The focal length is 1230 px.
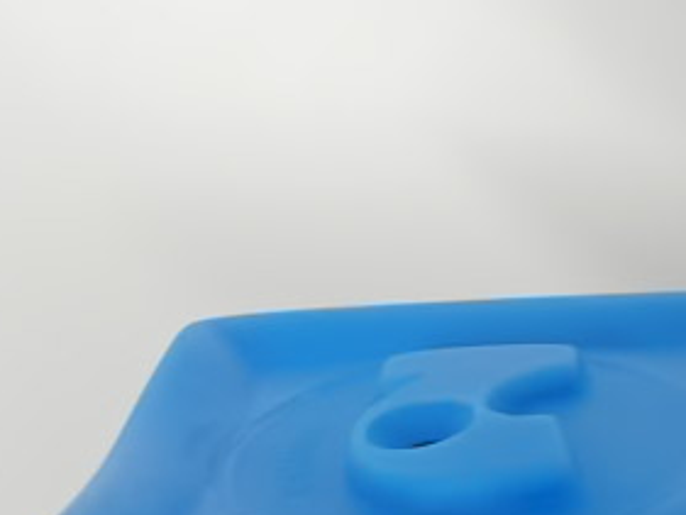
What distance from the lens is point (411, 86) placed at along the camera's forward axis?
0.710 feet

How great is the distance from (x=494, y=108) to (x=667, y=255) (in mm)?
41

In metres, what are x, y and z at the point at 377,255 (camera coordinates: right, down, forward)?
(0.006, 0.000, 0.224)

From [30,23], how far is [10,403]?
0.230 feet

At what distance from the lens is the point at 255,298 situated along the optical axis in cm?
22.9

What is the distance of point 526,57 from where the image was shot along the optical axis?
0.212 meters

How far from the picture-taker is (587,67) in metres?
0.211

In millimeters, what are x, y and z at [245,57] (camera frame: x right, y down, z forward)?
(-16, -34, 219)

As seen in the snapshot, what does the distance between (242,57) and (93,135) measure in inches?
1.18

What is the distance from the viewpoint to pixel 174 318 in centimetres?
23.2

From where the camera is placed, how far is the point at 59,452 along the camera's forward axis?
0.242 m

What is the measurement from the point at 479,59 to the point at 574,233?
0.114ft

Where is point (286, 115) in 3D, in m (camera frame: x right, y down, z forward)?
(-0.010, -0.025, 0.221)

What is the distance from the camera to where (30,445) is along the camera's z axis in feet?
0.795

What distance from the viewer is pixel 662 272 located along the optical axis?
21.8 centimetres

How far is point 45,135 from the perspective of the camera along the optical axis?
0.746ft
